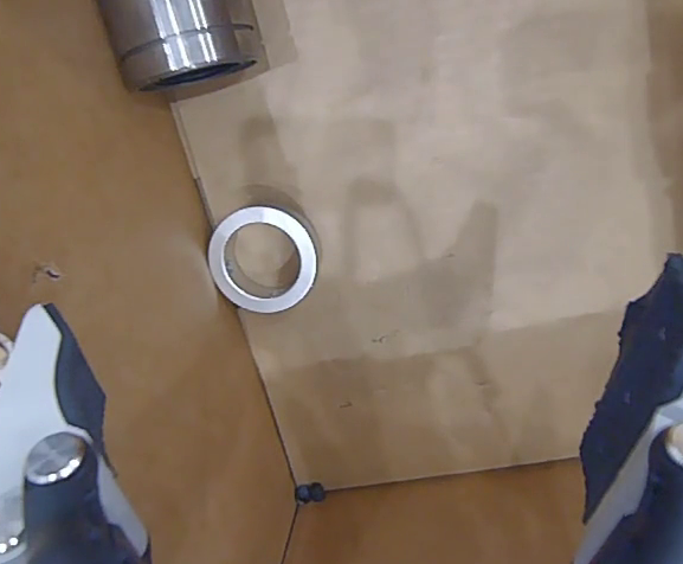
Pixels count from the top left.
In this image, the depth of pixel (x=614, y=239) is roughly 236 mm.
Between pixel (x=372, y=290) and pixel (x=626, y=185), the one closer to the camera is pixel (x=626, y=185).
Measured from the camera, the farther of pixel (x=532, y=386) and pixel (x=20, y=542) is pixel (x=532, y=386).
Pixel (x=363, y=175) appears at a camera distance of 244 mm.
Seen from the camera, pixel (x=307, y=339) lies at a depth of 274 mm.
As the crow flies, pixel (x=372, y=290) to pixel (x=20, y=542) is 192 mm.
